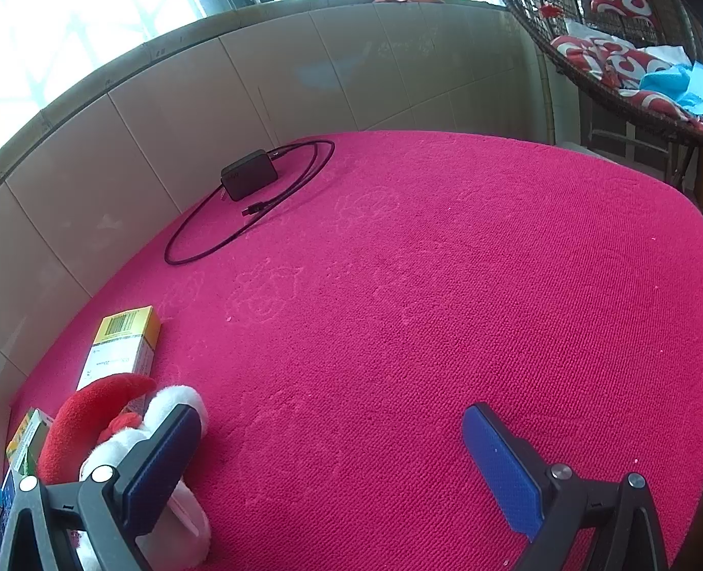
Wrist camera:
(1) What distance separates pixel (229, 486) from the camera, in cm? Digits only.
Solution: 12.1
(2) What distance separates pixel (123, 155) from the camera, in cm? Digits only.
Solution: 34.5
(3) What distance separates pixel (483, 517) from the camera, in cm? Digits only.
Solution: 8.5
(4) What distance separates pixel (208, 72) from the camera, in cm? Digits only.
Solution: 38.8
(5) What distance separates pixel (244, 390) from the camera, in cm? Digits only.
Solution: 16.3
(6) What distance separates pixel (307, 266) from the camera, in cm? Digits only.
Solution: 22.6
(7) Find the depth of pixel (174, 452). Answer in cm. Digits only.
Solution: 8.0
